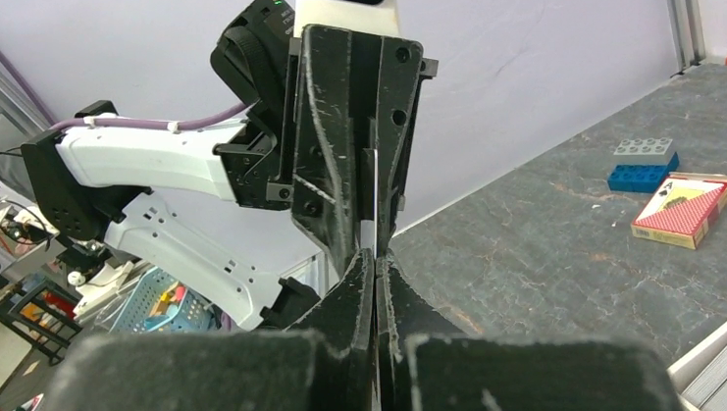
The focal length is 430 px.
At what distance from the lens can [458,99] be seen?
0.750 meters

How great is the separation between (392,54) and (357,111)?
0.034m

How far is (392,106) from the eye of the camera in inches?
8.00

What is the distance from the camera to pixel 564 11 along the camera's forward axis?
696mm

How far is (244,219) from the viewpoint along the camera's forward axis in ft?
2.691

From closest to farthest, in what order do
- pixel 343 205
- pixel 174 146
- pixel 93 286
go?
pixel 343 205
pixel 174 146
pixel 93 286

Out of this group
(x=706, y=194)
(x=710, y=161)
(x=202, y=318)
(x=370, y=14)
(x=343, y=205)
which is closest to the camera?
(x=343, y=205)

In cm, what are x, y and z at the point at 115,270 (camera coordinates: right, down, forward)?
(-76.6, 20.0, 133.4)

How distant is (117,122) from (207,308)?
0.559m

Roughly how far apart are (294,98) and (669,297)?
1.380 ft

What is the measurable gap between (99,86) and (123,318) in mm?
515

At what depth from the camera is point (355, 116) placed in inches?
7.97

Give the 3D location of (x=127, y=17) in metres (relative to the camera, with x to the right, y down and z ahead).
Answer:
(-0.348, -0.278, 0.637)

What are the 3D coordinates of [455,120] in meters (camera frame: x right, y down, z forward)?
(0.169, -0.155, 0.768)

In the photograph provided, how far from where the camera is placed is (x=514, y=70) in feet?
2.410

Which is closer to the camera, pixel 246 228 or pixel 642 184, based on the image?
pixel 642 184

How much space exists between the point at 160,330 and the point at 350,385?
0.895 metres

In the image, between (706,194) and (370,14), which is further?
(706,194)

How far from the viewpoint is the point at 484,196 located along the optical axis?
71.8cm

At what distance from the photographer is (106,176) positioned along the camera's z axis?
0.413 metres

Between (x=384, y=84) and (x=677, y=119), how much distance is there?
0.614 m

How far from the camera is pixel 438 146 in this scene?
0.787 meters

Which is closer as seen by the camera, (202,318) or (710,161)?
(710,161)
